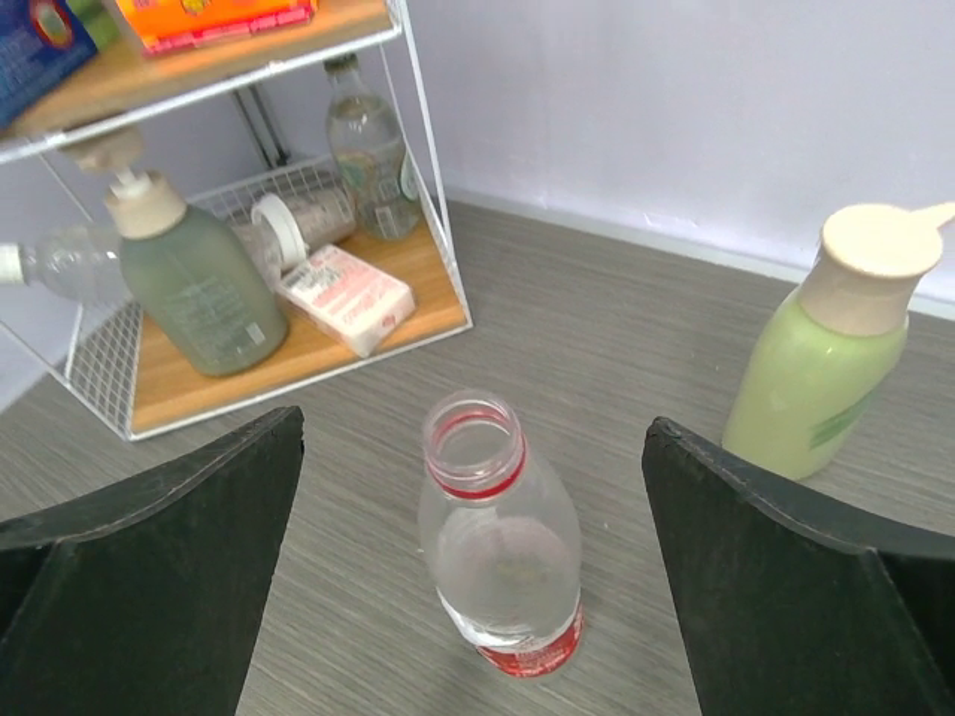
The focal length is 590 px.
Check whether the bottle located at x=499, y=528 sits less than 0.13 m away from the jaw tips.
[A] Yes [B] No
[A] Yes
